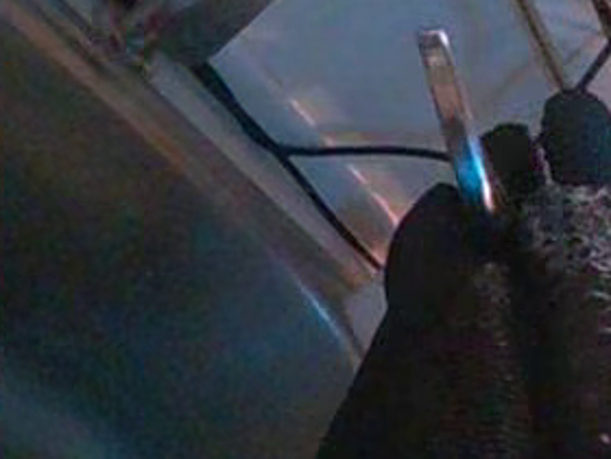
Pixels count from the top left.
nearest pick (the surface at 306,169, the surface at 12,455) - the surface at 12,455
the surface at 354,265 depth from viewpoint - 58.7 centimetres
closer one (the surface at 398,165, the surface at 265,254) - the surface at 265,254
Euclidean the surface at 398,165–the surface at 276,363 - 19.1 centimetres
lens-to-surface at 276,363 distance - 51.7 centimetres
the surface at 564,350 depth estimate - 6.2 centimetres
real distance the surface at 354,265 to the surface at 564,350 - 52.5 centimetres
